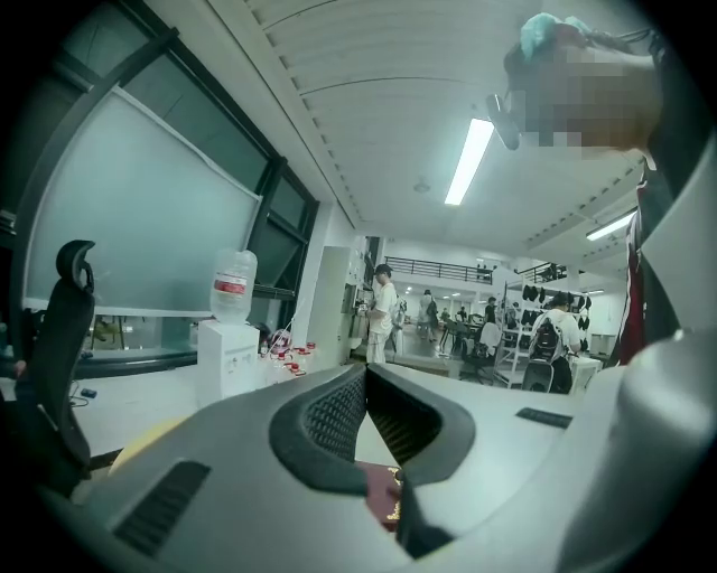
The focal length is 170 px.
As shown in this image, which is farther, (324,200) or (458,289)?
(458,289)

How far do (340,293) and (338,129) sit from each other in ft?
6.278

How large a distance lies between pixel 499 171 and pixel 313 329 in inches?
120.10

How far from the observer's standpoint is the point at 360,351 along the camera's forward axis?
118.82 inches

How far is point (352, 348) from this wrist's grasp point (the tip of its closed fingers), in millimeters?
3010

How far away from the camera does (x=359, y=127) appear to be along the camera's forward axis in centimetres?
136.8

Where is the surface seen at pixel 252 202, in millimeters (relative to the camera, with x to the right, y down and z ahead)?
(-1069, -820, 1430)

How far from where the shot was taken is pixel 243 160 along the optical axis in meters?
1.255

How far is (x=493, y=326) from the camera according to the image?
2.723m

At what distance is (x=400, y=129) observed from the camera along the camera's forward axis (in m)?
1.320

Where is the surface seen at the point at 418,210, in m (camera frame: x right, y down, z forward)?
(1.015, -1.270, 2.724)

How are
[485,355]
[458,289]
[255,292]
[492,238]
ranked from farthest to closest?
[458,289] > [492,238] > [485,355] > [255,292]

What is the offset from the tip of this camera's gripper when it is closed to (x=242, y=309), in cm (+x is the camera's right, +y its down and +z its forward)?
(-72.9, 10.4, 80.5)

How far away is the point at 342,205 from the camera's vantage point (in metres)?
2.619

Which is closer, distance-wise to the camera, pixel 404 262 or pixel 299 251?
pixel 299 251

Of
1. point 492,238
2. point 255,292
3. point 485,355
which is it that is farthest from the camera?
point 492,238

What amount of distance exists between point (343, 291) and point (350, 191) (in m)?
1.644

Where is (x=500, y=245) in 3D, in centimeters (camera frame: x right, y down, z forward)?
(315.0, -86.2, 312.4)

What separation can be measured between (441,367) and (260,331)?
10.012 ft

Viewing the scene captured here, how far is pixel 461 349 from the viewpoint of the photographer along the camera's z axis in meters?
3.341

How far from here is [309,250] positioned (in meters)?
2.339

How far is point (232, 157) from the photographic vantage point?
1127 millimetres

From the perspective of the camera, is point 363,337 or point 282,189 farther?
point 363,337

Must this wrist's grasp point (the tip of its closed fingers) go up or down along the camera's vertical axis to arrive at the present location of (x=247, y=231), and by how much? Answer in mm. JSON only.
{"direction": "up", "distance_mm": 572}

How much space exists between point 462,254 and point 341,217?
5669 millimetres

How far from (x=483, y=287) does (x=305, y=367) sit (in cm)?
686.0

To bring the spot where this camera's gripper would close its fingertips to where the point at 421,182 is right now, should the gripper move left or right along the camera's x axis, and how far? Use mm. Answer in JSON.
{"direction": "right", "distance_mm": 678}
